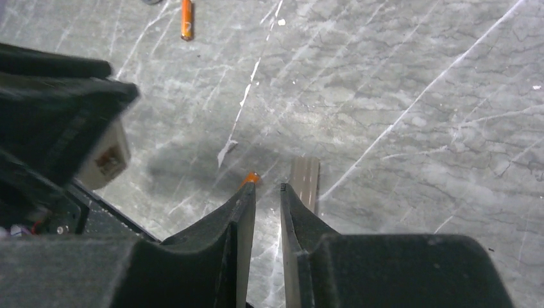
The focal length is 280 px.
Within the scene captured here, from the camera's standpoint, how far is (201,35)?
0.976 ft

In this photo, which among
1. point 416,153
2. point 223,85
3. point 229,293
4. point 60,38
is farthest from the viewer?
point 60,38

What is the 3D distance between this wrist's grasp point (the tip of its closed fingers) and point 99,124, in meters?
0.12

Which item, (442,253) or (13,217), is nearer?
(442,253)

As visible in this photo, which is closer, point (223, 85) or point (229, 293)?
point (229, 293)

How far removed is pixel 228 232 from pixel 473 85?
20.9cm

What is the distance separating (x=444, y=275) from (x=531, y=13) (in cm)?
24.8

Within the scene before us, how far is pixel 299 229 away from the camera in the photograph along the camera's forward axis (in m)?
0.08

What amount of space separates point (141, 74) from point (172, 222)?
0.18 meters

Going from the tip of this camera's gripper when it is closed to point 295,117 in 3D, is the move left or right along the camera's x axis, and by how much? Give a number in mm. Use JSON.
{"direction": "right", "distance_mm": 22}

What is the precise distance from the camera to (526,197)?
0.603 ft

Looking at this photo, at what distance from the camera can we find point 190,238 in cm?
7.5

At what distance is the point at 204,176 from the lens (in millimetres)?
285

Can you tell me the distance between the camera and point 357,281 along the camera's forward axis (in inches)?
1.18

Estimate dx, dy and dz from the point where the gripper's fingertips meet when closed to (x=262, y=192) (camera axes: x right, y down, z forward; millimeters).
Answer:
(-8, 18, 110)

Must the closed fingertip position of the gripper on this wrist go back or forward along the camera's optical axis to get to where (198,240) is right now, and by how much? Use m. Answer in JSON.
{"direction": "back", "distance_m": 0.076}

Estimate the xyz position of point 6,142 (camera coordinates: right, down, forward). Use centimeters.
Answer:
(-12.8, -0.5, 13.1)

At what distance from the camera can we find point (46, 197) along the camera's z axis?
5.86 inches

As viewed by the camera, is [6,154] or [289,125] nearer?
[6,154]

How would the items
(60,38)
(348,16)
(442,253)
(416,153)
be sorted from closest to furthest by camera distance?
1. (442,253)
2. (416,153)
3. (348,16)
4. (60,38)

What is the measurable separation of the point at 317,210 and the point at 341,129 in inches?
2.80

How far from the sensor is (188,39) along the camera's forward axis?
0.30 m

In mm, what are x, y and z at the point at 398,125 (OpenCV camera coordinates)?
(95, -21, 217)

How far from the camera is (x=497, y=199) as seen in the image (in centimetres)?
19.0

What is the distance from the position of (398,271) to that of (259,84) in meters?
0.25

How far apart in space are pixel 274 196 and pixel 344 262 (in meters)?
0.22

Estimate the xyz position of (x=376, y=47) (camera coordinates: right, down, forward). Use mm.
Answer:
(82, -86, 227)
